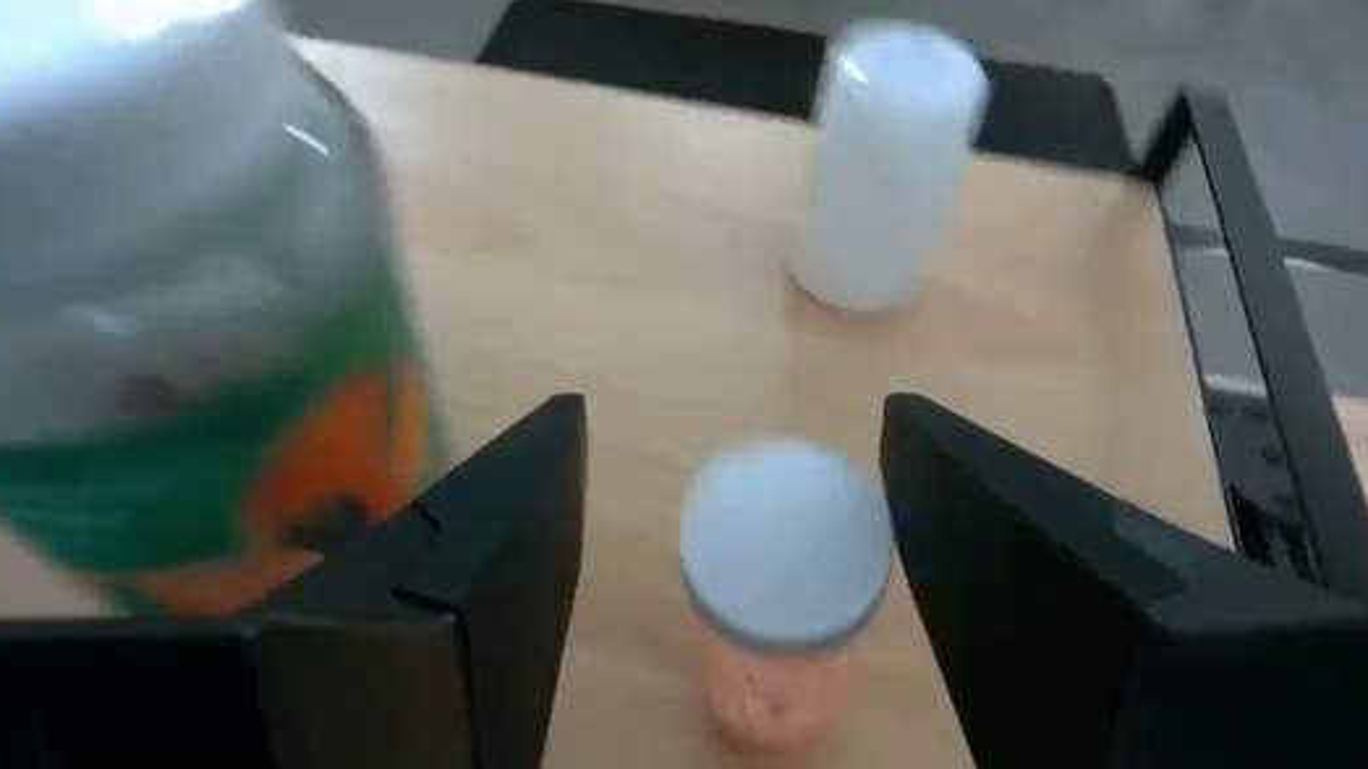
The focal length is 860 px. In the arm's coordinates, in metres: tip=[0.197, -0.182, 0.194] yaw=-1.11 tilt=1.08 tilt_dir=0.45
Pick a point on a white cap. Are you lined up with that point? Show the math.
White cap: at (778, 613)
Going straight down, the gripper lands at: (752, 480)
Error right in the picture: about 0.002 m
Error up in the picture: about -0.018 m
Picture right, in the arm's axes = (cos(yaw), sin(yaw)) = (cos(-1.11), sin(-1.11)) = (0.445, -0.896)
Picture up, in the arm's axes = (-sin(yaw), cos(yaw)) = (0.896, 0.445)
Move = error right * picture right + error up * picture up = 0.002 * (0.445, -0.896) + (-0.018) * (0.896, 0.445) = (-0.015, -0.010) m
Target = tip + move = (0.197, -0.182) + (-0.015, -0.010) = (0.182, -0.192) m
Distance to move = sqrt((-0.015)^2 + (-0.010)^2) = 0.018 m
Lined up (within 0.02 m)? 0.018 < 0.02, so yes
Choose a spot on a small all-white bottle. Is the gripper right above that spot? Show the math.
Small all-white bottle: at (882, 163)
Going straight down, the gripper lands at: (752, 480)
Error right in the picture: about 0.032 m
Error up in the picture: about 0.080 m
Picture right, in the arm's axes = (cos(yaw), sin(yaw)) = (cos(-1.11), sin(-1.11)) = (0.445, -0.896)
Picture up, in the arm's axes = (-sin(yaw), cos(yaw)) = (0.896, 0.445)
Move = error right * picture right + error up * picture up = 0.032 * (0.445, -0.896) + 0.080 * (0.896, 0.445) = (0.086, 0.007) m
Target = tip + move = (0.197, -0.182) + (0.086, 0.007) = (0.283, -0.175) m
Distance to move = sqrt(0.086^2 + 0.007^2) = 0.086 m
Lined up (within 0.02 m)? 0.086 >= 0.02, so no
